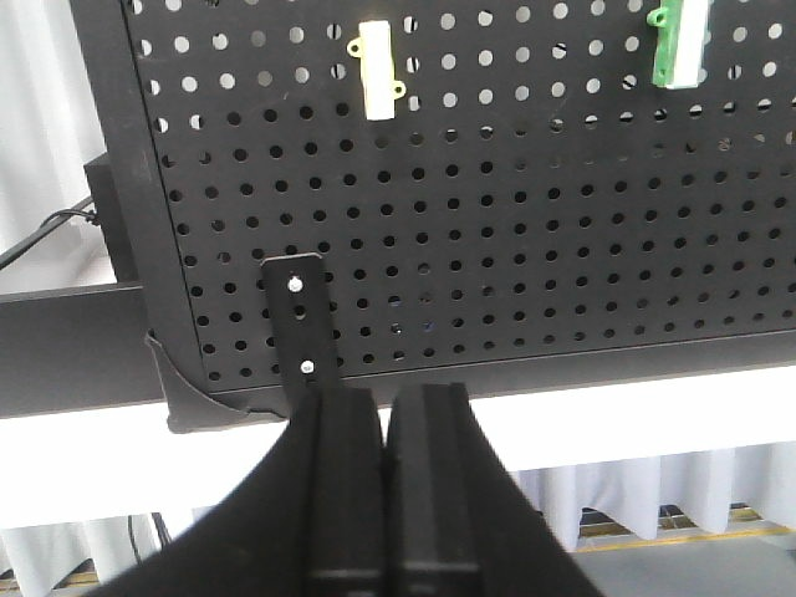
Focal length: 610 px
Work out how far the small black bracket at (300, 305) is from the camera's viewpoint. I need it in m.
The small black bracket at (300, 305) sits 0.308 meters from the camera.
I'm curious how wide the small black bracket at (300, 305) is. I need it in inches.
The width of the small black bracket at (300, 305) is 1.2 inches.
